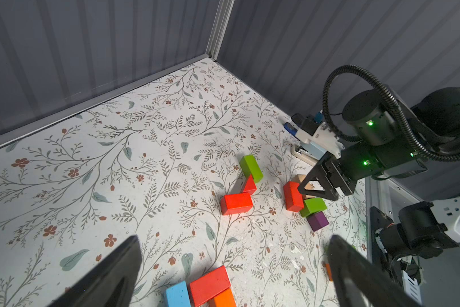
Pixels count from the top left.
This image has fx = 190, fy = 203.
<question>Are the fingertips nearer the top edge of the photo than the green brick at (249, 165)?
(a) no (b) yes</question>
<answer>(a) no</answer>
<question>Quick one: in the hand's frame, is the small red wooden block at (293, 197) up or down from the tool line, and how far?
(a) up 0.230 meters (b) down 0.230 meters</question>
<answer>(b) down 0.230 meters</answer>
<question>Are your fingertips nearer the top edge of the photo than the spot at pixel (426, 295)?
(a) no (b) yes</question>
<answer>(b) yes</answer>
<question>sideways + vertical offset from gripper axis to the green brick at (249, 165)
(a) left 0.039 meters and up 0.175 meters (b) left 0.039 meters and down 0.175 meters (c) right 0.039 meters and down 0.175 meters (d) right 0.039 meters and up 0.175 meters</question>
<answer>(c) right 0.039 meters and down 0.175 meters</answer>
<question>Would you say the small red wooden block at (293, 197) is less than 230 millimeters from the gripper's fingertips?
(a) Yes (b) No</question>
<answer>(b) No</answer>
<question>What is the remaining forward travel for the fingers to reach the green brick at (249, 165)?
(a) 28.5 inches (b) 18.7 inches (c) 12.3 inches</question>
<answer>(c) 12.3 inches</answer>
